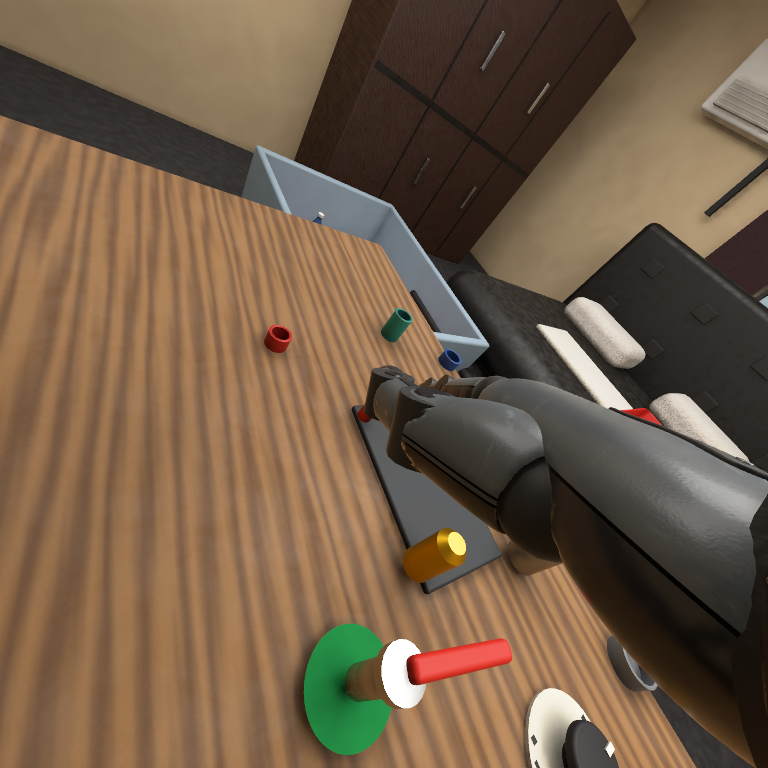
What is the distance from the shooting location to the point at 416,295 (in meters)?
2.227

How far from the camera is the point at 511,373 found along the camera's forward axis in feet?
5.929

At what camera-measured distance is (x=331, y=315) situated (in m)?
0.605

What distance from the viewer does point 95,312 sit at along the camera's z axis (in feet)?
1.249

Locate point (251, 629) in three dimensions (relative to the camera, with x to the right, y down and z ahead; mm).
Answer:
(-105, 195, 282)

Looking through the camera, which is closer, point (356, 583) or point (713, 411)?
point (356, 583)

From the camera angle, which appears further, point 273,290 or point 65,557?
point 273,290

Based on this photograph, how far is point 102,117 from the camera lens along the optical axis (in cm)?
200.6

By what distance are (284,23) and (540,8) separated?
1.595 m

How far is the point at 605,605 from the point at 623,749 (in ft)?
1.768

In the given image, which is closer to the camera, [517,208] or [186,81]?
[186,81]

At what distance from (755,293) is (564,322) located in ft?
4.225

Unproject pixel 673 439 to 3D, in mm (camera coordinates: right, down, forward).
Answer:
(57, 11, 70)

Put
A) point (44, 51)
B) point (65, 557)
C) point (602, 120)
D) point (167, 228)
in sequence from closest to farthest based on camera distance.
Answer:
point (65, 557) < point (167, 228) < point (44, 51) < point (602, 120)

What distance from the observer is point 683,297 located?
240.0 cm

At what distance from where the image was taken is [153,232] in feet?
1.652

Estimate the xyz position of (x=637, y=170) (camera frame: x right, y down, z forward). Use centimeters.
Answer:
(214.2, -180.4, 300.1)

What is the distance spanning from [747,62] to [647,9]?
1.130m

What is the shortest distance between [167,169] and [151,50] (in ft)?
2.701

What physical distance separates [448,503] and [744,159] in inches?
143.21

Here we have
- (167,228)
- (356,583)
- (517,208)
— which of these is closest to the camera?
(356,583)

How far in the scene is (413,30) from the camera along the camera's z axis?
2022mm

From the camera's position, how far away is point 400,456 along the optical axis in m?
0.114
